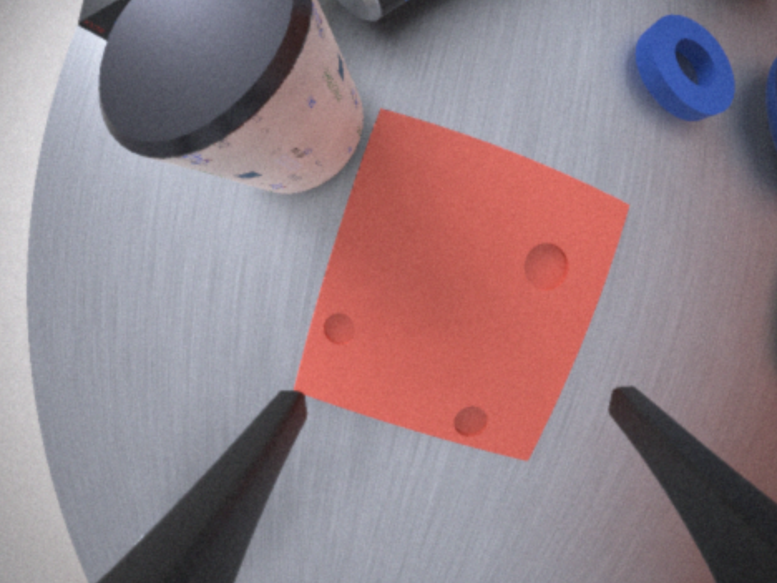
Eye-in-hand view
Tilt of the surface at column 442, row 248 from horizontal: 0 deg
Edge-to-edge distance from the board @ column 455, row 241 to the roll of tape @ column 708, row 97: 7.1 centimeters
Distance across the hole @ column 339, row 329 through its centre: 1.6 centimeters
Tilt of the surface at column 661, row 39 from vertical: 90 deg
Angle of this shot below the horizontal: 81 deg
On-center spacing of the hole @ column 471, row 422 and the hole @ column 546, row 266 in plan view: 9.0 centimeters
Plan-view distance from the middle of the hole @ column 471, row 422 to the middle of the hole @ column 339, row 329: 8.5 centimeters
